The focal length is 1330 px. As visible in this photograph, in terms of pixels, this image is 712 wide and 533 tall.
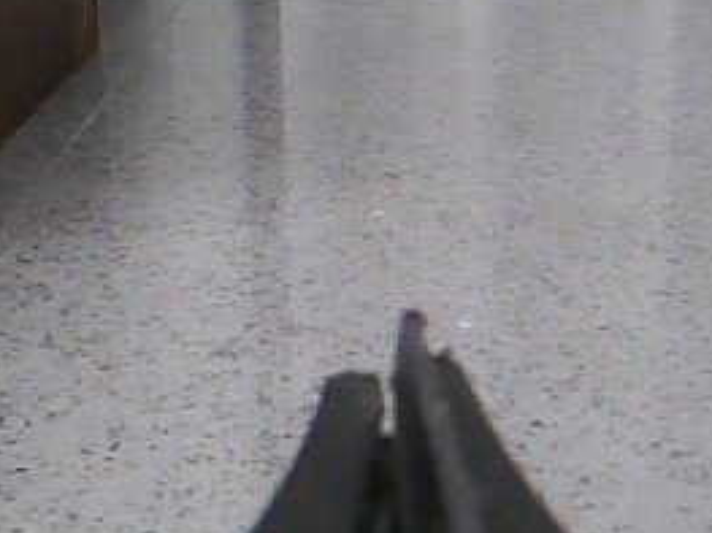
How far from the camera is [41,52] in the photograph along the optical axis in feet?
1.751

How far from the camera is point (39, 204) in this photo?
1.474 ft

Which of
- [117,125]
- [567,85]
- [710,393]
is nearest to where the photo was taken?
[710,393]

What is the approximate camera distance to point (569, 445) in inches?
12.68

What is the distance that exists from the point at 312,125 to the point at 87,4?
138 mm

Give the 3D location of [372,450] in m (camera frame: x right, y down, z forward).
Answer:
(0.001, 0.013, 0.098)

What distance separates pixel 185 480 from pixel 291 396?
41 millimetres

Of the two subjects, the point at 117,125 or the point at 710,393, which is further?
the point at 117,125

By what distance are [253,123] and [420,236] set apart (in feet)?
0.402

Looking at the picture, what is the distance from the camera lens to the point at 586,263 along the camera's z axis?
16.05 inches

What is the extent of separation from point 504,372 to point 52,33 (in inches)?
11.02

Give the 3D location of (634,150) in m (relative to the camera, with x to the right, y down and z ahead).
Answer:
(0.103, -0.043, 0.490)

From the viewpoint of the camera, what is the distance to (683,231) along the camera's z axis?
427 millimetres

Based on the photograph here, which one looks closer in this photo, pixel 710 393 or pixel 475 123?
pixel 710 393

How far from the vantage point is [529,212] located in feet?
1.446

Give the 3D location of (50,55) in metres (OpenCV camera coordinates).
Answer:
(-0.125, -0.086, 0.541)

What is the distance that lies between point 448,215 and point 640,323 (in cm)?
8.7

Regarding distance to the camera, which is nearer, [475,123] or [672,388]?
[672,388]

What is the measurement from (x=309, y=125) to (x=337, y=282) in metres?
0.133

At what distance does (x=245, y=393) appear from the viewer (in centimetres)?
34.4

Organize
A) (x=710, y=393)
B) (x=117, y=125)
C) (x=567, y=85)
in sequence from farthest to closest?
1. (x=567, y=85)
2. (x=117, y=125)
3. (x=710, y=393)

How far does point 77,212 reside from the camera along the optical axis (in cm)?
44.3

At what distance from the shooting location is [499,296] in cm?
38.8
